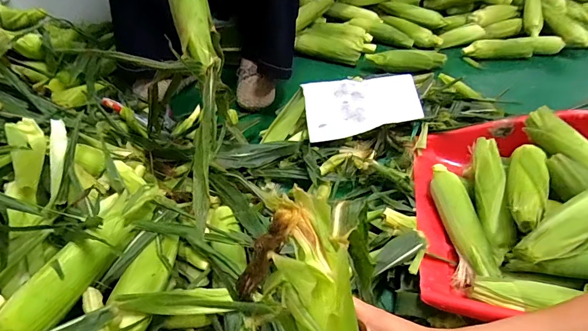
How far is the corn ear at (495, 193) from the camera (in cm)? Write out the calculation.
Opposite edges: (479, 138), (501, 264)
Real size ~ 22.5 cm
Size in the image = sqrt((501 - 479)**2 + (264 - 138)**2) = 128 px
Focal length ~ 370 px
Depth = focal length * real size / size in the image = 370 * 22.5 / 128 = 65.0 cm
